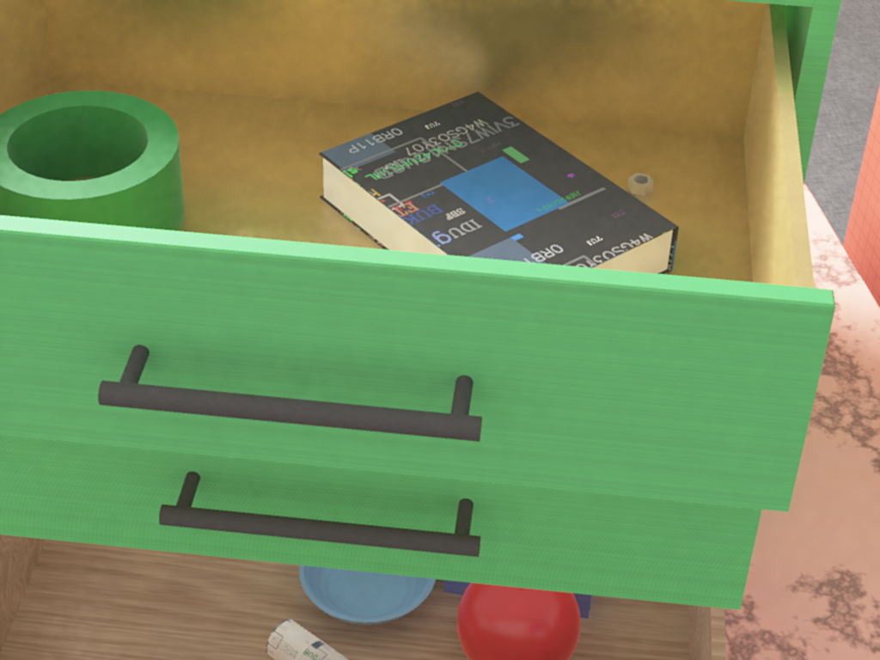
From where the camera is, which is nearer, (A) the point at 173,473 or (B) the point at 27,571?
(A) the point at 173,473

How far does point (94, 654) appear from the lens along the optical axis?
1037 mm

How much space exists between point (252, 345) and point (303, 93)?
0.331 metres

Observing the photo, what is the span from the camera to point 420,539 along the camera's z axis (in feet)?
2.763

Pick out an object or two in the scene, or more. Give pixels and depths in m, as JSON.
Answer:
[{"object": "book", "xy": [491, 194], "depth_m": 0.899}]

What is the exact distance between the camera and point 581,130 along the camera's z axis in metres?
1.010

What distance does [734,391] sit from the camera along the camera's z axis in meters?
0.718

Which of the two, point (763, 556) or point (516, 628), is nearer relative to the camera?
point (516, 628)

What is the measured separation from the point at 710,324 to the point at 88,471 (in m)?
0.367

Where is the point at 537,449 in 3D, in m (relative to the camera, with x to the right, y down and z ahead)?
(0.045, 0.055, 0.752)

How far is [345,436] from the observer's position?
2.495ft

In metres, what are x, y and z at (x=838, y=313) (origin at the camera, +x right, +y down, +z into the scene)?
(0.330, -0.014, 1.358)

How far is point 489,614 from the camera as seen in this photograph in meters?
0.990

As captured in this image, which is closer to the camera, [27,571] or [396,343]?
[396,343]

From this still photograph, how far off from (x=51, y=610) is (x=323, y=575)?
0.178 meters

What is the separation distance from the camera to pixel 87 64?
1029 millimetres

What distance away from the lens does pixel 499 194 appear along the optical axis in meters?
0.899

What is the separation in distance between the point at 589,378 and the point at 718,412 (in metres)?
0.059
